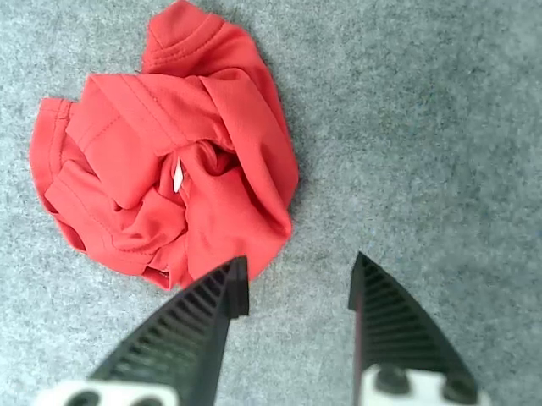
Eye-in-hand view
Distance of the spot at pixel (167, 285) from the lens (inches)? 9 in.
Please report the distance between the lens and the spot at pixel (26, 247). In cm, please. 26 cm.
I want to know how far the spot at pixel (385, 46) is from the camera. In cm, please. 23 cm.
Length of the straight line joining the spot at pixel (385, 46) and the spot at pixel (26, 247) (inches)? 11 in.
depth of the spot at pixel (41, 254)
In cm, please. 26 cm.
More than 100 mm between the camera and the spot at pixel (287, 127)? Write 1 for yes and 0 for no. 1
